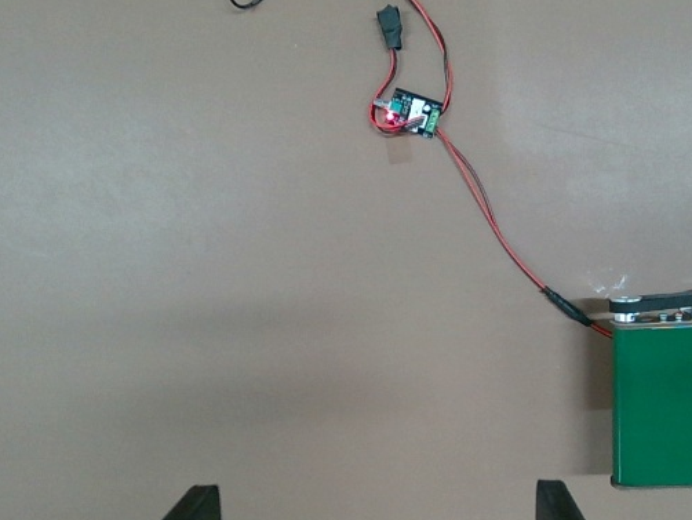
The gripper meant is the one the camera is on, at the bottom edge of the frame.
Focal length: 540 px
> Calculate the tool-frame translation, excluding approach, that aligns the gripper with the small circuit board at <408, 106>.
0.3 cm to the right, 20.9 cm up.
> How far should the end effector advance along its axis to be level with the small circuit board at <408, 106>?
36.7 cm.
